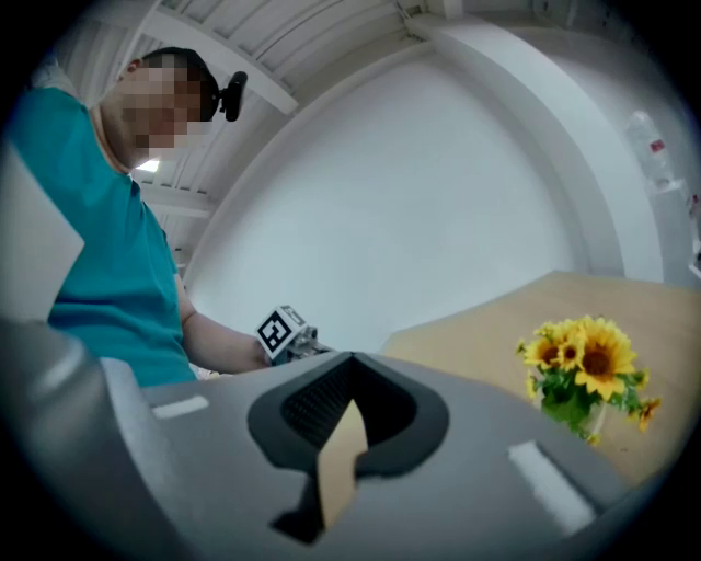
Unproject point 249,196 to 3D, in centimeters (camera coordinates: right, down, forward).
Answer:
(-105.6, -83.9, 144.3)

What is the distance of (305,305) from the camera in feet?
4.013

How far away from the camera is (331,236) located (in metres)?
1.072

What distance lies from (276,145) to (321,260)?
119.4 centimetres

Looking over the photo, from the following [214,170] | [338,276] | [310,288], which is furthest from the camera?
[214,170]

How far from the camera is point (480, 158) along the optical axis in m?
0.638

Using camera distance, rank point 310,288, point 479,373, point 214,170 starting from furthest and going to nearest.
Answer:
point 214,170 → point 310,288 → point 479,373

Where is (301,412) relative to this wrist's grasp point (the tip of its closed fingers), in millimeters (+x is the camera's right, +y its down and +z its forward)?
(-17, 11, -42)

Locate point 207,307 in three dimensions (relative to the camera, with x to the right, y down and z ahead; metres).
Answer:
(-2.374, 0.478, 2.195)

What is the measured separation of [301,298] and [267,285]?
1.386ft

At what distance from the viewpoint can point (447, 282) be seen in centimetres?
79.4

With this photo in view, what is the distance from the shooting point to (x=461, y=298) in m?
0.765

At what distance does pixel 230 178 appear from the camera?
4.808ft

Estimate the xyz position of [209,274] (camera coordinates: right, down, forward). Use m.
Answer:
(-2.119, -0.057, 2.023)

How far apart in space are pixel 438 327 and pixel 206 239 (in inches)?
116.48

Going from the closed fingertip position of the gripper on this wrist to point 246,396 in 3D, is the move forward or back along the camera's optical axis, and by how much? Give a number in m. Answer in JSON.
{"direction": "back", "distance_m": 0.051}

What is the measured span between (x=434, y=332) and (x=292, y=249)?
3.598ft

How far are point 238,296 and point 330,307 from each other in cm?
126.8

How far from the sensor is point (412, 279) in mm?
874

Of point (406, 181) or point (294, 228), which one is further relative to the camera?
point (294, 228)

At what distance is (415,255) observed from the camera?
2.803 feet

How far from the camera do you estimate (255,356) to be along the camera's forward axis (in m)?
0.268

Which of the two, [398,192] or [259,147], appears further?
[259,147]

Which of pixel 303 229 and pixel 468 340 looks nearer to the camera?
pixel 468 340

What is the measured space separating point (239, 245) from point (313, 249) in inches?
41.40

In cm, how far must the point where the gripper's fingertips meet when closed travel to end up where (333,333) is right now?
109.0

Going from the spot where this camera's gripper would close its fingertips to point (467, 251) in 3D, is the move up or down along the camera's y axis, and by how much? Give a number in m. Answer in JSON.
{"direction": "up", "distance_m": 0.189}
